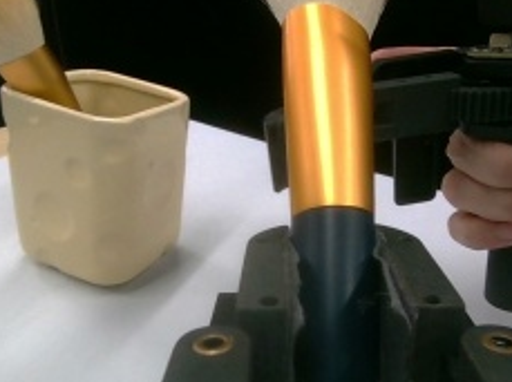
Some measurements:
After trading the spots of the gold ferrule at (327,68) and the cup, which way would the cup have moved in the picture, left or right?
Right.
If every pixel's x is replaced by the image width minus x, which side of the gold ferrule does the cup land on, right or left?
Right.
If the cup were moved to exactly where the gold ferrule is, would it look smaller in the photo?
No.
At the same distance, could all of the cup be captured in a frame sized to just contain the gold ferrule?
No.
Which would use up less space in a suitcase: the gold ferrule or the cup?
The gold ferrule.
